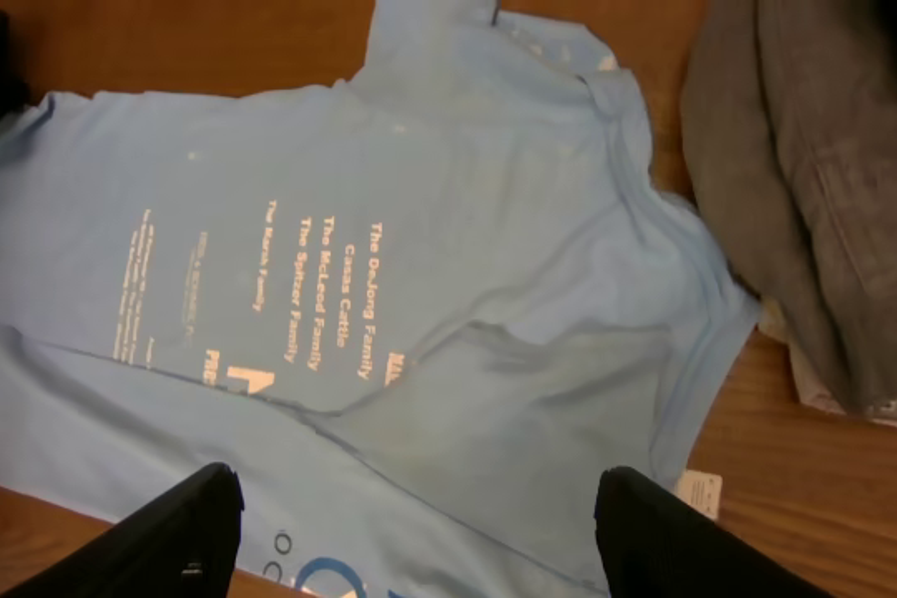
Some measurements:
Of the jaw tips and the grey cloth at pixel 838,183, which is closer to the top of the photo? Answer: The grey cloth at pixel 838,183 is closer to the top edge than the jaw tips.
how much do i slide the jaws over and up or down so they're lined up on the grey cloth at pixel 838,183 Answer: Adjust 188 millimetres right and 18 millimetres up.
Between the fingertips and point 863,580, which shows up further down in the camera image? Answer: Point 863,580 is further down in the camera image.
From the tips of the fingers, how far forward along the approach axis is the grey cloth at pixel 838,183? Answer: 169 millimetres forward.
